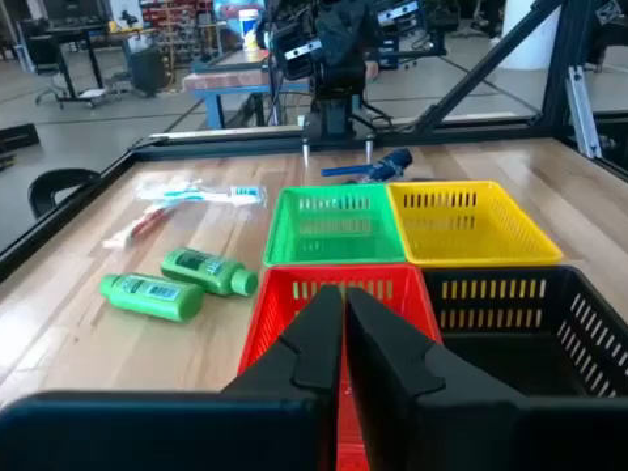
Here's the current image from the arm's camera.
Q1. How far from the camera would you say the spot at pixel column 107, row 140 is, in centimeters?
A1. In this image, the depth of the spot at pixel column 107, row 140 is roughly 357.2 centimeters.

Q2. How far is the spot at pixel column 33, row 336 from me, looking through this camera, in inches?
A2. The spot at pixel column 33, row 336 is at a depth of 14.0 inches.

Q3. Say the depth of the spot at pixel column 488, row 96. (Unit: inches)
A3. In this image, the depth of the spot at pixel column 488, row 96 is roughly 138.6 inches.

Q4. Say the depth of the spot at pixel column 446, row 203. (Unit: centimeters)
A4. The range from the camera to the spot at pixel column 446, row 203 is 44.5 centimeters.

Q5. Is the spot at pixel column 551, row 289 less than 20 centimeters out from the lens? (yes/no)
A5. no

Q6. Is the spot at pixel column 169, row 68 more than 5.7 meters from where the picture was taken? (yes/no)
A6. no

